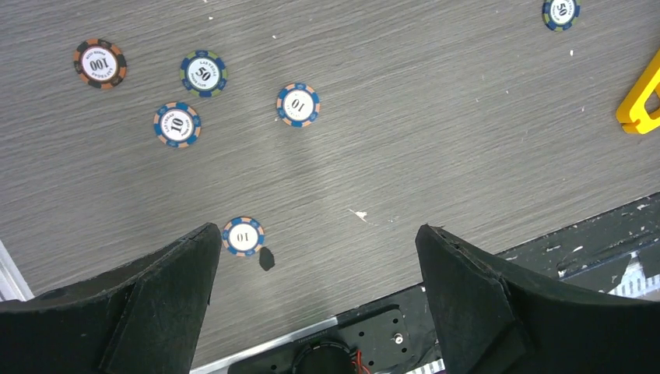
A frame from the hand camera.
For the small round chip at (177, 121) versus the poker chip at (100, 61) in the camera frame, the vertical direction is down.
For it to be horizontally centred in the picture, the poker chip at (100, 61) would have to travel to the right.
